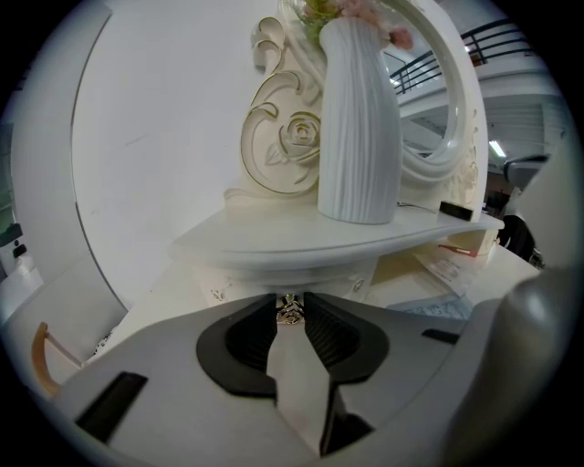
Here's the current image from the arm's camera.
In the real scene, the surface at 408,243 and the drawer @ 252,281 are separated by 135 millimeters, point to point.
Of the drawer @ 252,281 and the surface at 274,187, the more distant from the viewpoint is the surface at 274,187.
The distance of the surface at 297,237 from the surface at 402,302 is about 152 millimeters.
